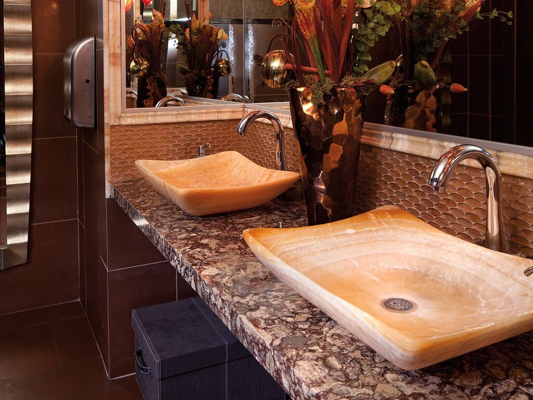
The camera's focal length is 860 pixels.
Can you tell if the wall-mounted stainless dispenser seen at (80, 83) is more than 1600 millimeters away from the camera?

Yes

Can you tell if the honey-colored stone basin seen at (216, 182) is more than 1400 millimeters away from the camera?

Yes

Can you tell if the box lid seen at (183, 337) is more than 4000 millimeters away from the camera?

No

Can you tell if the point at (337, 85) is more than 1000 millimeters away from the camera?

Yes

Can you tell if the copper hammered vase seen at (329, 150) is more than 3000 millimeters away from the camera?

No

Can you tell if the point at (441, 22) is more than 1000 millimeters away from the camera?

Yes

